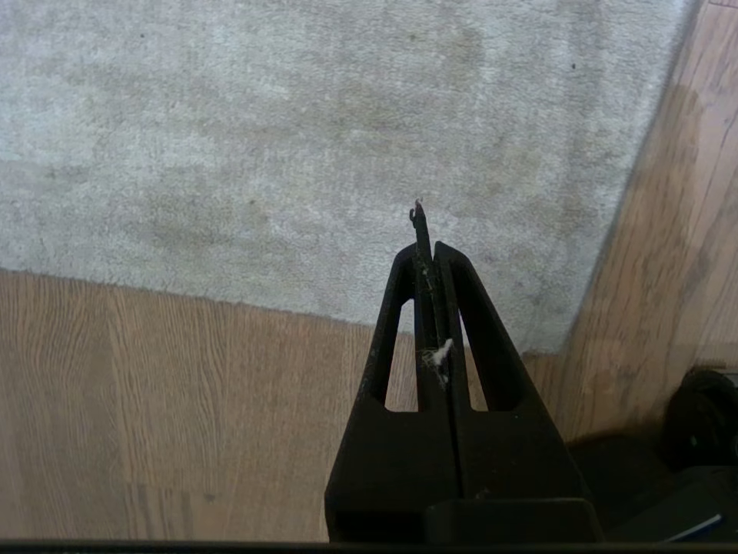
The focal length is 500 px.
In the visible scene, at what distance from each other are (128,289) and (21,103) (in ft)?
0.64

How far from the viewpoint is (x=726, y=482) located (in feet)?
1.18

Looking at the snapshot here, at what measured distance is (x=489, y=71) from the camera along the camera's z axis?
1.383 ft

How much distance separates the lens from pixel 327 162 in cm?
46.0

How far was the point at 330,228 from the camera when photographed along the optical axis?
0.48 meters

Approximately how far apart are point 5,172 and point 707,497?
0.66 m

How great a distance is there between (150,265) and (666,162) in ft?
1.66

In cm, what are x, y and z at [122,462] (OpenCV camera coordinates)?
(-31.4, 23.7, 64.1)

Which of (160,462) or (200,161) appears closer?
(200,161)

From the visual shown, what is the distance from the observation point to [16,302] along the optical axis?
0.56m

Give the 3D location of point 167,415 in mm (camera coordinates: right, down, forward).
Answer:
(-240, 165, 599)

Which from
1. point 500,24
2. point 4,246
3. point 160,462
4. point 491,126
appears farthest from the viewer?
point 160,462

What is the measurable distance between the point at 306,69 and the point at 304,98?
0.078 feet

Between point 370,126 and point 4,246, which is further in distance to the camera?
point 4,246

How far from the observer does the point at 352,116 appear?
17.43 inches

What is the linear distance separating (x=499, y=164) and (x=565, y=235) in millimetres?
94

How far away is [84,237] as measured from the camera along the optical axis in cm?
50.7

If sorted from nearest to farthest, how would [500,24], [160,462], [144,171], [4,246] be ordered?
1. [500,24]
2. [144,171]
3. [4,246]
4. [160,462]

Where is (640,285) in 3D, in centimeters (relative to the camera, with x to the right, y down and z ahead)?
(27.7, 0.9, 49.7)

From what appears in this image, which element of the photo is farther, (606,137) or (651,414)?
(651,414)

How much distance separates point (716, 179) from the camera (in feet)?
1.48

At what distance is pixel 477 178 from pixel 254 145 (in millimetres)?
205

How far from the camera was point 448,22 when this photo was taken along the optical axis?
0.41 m
